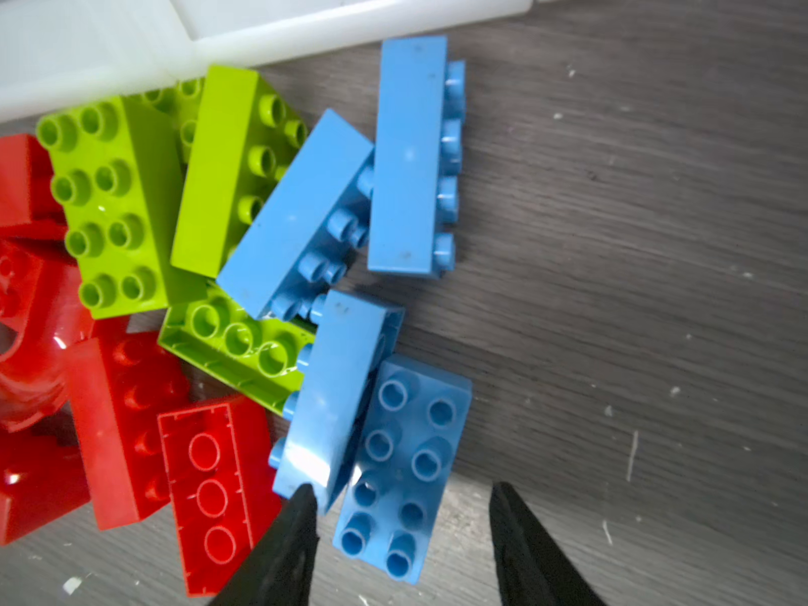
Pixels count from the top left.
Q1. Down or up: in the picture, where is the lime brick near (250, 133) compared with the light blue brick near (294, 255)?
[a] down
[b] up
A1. b

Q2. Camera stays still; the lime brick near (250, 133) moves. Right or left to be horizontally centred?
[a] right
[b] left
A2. a

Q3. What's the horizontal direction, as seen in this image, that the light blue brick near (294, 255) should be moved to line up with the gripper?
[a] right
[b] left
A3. a

